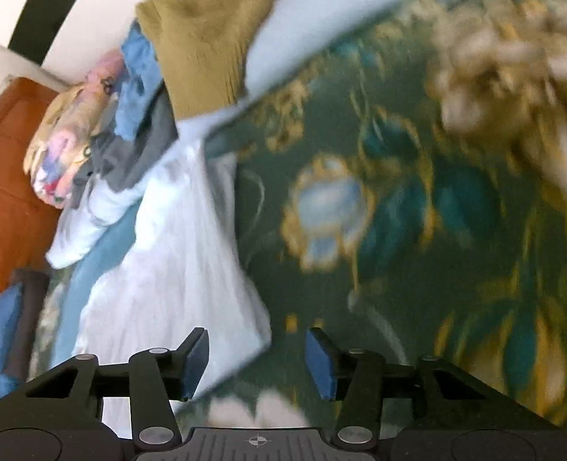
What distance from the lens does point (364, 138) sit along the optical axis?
214 millimetres

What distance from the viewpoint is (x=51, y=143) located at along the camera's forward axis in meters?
0.934

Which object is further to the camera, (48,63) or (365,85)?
(48,63)

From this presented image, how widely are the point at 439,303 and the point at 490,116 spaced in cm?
10.6

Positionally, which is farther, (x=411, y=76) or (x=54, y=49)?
(x=54, y=49)

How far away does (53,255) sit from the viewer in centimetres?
64.8

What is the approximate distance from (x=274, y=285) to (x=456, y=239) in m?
0.116

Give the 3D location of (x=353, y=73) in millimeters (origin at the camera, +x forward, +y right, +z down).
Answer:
(254, 60, -130)

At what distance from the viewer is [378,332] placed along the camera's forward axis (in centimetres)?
14.8

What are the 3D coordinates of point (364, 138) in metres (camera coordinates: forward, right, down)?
(0.214, 0.054, -0.062)

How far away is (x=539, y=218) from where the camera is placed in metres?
0.114

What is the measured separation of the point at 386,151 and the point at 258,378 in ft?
0.513

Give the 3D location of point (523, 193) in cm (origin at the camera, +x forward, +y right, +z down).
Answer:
(12.4, 11.0, -1.9)

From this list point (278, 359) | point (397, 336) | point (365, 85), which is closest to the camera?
point (397, 336)

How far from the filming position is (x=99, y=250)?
581 millimetres

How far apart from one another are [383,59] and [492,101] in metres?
0.110

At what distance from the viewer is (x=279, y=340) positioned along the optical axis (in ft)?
0.615

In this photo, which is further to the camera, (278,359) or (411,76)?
(411,76)

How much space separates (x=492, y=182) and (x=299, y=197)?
131 millimetres

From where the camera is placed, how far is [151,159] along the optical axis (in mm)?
399

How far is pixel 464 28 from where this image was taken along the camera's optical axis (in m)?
0.188

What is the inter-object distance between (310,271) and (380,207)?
0.055 m

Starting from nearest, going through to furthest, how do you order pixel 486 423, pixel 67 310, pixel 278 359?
pixel 486 423
pixel 278 359
pixel 67 310
